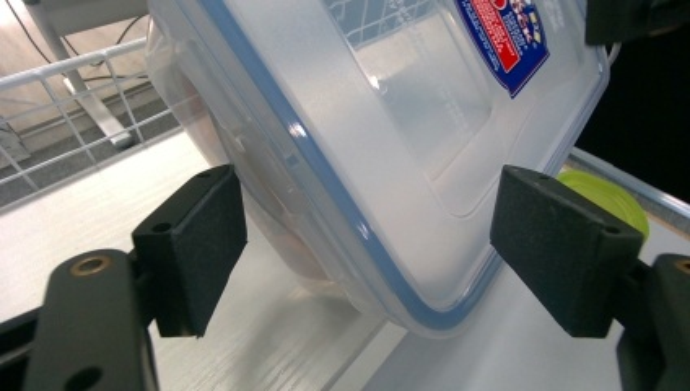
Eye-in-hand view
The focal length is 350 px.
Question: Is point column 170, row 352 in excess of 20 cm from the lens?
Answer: yes

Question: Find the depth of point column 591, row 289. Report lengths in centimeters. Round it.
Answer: Estimated at 8 cm.

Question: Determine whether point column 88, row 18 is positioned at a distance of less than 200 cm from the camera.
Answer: yes

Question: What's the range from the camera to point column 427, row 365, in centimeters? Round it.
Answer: About 32 cm.

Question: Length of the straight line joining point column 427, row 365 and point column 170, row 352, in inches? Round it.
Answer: They're about 9 in apart.

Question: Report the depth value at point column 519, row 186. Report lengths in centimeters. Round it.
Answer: It's 10 cm away.

